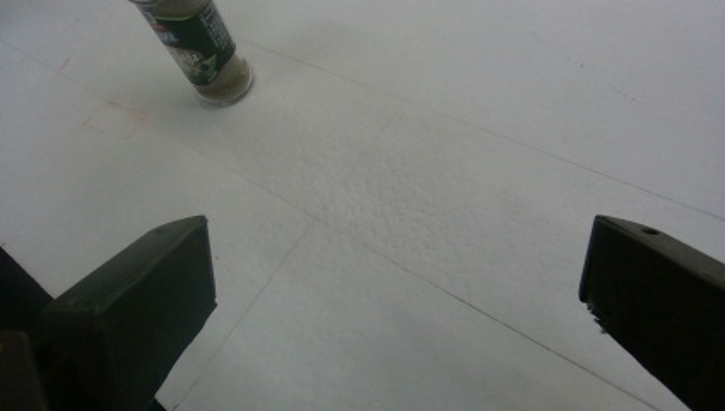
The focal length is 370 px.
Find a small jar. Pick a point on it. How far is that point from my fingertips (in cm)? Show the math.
Where the fingertips would meet: pixel (391, 233), depth ≈ 11.2 cm
Small jar: pixel (185, 21), depth ≈ 19.3 cm
Forward = object depth - fingertip depth = 19.3 - 11.2 = 8.1 cm
Right of the fingertips ≈ -10.1 cm
Down from the fingertips ≈ -10.5 cm
Distance = sqrt(forward^2 + right^2 + down^2) = sqrt(8.1^2 + (-10.1)^2 + (-10.5)^2) = 16.7 cm
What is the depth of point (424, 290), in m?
0.17
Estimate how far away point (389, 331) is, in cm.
16.4
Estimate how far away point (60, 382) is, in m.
0.05
